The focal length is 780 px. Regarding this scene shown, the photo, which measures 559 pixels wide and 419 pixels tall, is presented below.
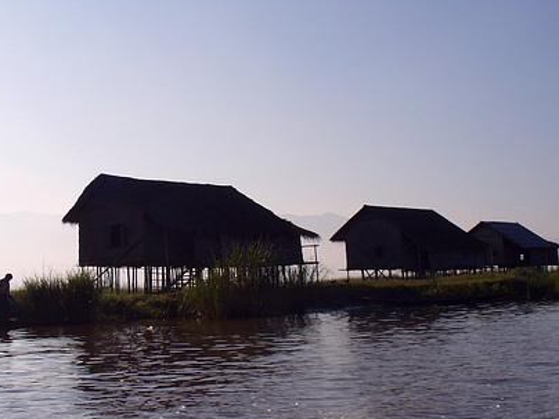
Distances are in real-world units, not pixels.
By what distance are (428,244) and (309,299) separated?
60.7ft

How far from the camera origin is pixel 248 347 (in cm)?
1369

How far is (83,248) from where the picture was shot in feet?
109

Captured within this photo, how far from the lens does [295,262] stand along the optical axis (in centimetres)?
3472

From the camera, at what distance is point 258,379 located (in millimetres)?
9899

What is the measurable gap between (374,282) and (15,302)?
18.3 meters

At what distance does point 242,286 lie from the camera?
19.9 m

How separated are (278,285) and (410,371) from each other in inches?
417

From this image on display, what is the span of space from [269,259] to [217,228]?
34.7ft

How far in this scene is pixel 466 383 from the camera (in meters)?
9.29

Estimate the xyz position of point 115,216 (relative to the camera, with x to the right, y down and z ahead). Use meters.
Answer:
(-6.73, 0.29, 31.92)

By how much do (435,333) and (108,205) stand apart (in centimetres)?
1930

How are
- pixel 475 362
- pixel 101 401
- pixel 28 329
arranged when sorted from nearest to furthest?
pixel 101 401 < pixel 475 362 < pixel 28 329

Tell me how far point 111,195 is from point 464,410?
2601 cm

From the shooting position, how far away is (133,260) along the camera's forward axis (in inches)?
1227

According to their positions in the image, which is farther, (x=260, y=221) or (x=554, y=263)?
(x=554, y=263)

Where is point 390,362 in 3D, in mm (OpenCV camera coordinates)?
(1624, 2244, 11441)

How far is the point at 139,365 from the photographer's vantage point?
11.6 metres

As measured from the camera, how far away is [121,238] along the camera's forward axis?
31.6 m

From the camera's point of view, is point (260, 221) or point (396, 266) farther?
point (396, 266)

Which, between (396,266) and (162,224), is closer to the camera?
(162,224)

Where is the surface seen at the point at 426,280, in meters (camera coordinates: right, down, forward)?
(6.72, 3.23, 35.99)

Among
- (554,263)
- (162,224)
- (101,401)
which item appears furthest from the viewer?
(554,263)
